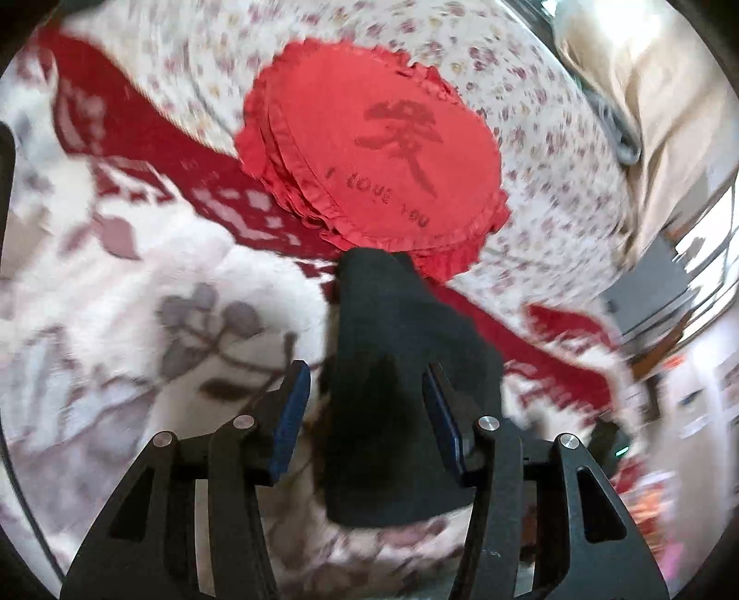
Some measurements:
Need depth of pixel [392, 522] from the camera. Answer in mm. About 137 mm.
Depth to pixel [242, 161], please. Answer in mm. Close to 281 mm.
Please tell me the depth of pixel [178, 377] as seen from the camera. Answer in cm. Around 13.7 cm.
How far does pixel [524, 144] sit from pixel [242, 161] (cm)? It's about 54.9 cm.
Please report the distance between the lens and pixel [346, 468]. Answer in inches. 5.7 in.
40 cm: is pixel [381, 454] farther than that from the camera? no
